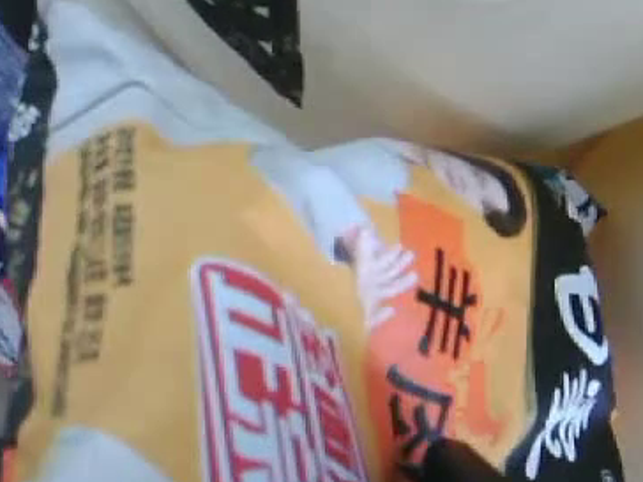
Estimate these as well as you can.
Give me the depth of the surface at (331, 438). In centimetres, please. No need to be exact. about 9cm
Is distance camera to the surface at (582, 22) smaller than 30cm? yes
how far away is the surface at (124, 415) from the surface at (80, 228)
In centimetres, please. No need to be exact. about 2cm
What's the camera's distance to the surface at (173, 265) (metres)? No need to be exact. about 0.09m
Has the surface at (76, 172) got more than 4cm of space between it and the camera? yes
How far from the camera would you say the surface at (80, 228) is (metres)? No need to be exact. about 0.09m
